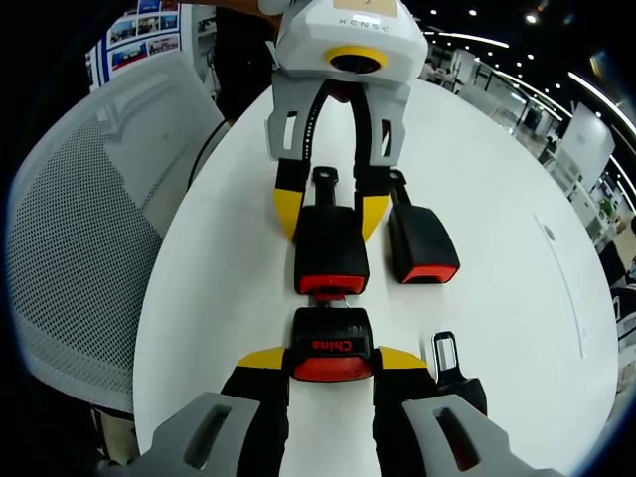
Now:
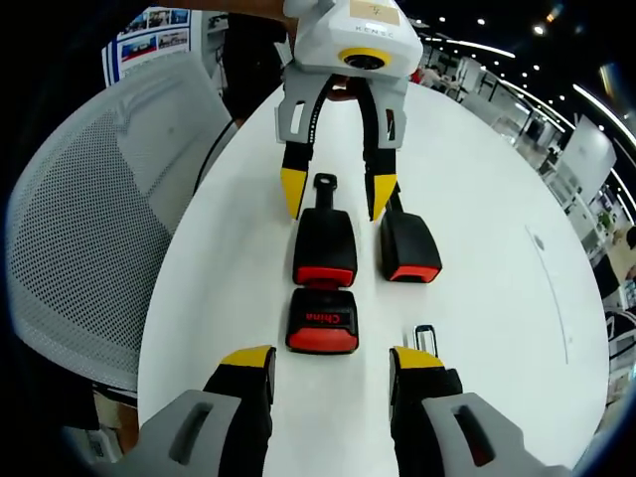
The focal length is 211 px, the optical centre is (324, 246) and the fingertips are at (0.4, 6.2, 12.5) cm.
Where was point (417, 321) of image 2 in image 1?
[435, 328]
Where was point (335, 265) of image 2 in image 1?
[343, 272]
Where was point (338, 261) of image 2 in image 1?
[346, 267]
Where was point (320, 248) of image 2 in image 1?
[324, 253]
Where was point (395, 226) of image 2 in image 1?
[405, 220]
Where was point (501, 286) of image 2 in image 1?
[517, 282]
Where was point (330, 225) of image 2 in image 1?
[333, 224]
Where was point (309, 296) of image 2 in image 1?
[314, 316]
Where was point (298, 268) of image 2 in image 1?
[300, 277]
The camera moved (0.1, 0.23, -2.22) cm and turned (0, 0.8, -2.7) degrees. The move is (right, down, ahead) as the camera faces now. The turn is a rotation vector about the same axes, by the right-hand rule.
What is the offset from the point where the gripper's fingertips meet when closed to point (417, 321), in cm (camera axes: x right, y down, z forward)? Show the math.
Match in image 1: (435, 328)
Lens distortion: too large to triangulate
Depth ≈ 17.2 cm
Right of the camera ≈ 8.5 cm
Down from the camera ≈ 6.9 cm
From the fingertips = (right, down, depth) - fingertips = (8.5, 6.9, 17.2) - (0.4, 6.2, 12.5) = (8.1, 0.7, 4.7) cm
If I closed now, would that point be between the fingertips? no
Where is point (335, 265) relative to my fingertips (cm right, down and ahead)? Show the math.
Match in image 1: (343, 272)
Lens distortion: small
Without the rotation = (343, 272) rotated by (0, -0.8, 2.7) degrees = (339, 273)
Shift in y = 273 - 265 = 8 px, too small to triangulate
Depth ≈ 16.0 cm
Right of the camera = (x - centre x) × depth / focal length = (335 - 324) × 16.0 / 211 = 0.8 cm
Down from the camera = (y - centre y) × depth / focal length = (265 - 246) × 16.0 / 211 = 1.4 cm
From the fingertips = (right, down, depth) - fingertips = (0.8, 1.4, 16.0) - (0.4, 6.2, 12.5) = (0.4, -4.8, 3.5) cm
If I closed now, would that point be between the fingertips? no
